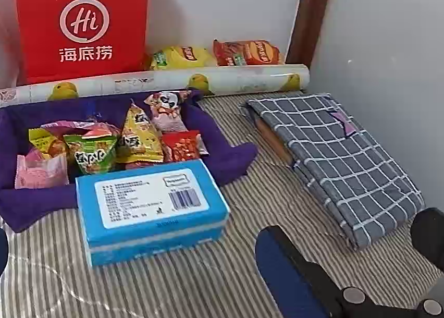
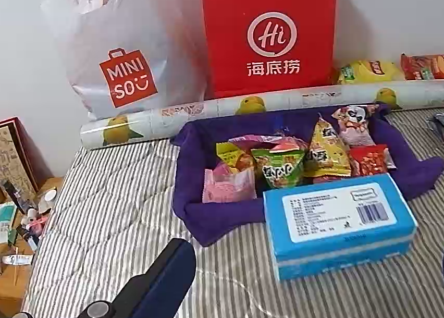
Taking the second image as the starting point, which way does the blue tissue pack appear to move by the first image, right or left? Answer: left
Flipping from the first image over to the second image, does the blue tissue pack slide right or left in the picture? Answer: right
